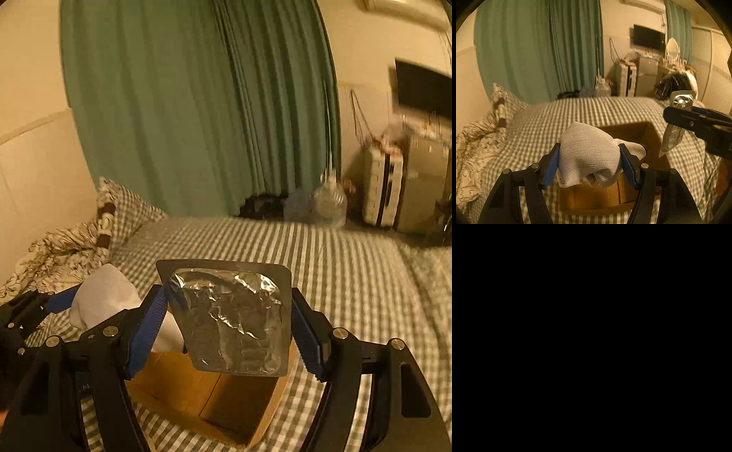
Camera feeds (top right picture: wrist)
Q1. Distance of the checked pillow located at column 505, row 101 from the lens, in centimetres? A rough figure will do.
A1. 35 centimetres

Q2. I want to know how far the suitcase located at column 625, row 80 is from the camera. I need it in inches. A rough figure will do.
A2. 62 inches

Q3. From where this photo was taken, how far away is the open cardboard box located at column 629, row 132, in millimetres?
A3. 263 millimetres

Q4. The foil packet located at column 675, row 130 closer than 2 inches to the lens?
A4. nope

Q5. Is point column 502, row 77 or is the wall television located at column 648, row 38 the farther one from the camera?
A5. the wall television located at column 648, row 38

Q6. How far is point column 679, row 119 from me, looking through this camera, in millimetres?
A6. 80 millimetres

